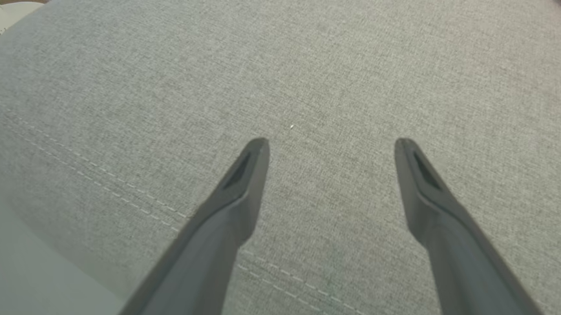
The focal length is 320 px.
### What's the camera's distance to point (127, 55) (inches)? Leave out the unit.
8.1

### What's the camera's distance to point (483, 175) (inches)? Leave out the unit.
6.3

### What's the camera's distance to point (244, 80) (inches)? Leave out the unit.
7.6

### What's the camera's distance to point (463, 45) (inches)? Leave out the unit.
8.3

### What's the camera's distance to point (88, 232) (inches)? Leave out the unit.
7.9

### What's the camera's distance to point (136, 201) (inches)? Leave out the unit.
7.1

